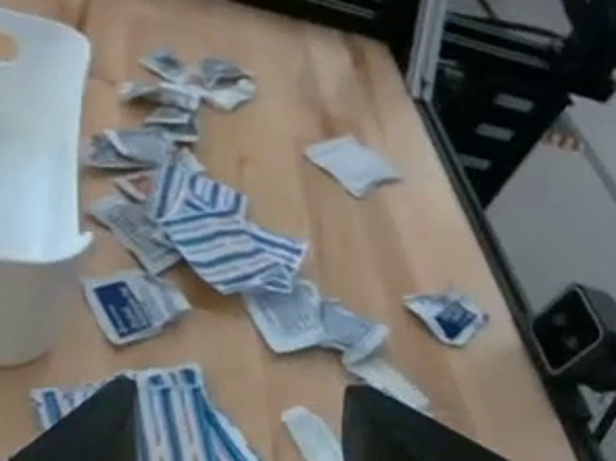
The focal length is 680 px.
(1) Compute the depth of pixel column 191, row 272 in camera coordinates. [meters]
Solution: around 0.392m
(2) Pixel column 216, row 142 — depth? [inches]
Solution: around 19.8in
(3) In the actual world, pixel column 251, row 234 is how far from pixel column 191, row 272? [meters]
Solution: around 0.053m
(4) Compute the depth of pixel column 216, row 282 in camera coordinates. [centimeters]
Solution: around 37.9cm
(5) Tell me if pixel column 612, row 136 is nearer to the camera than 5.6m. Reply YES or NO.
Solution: YES
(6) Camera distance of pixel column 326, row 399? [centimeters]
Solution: around 36.2cm
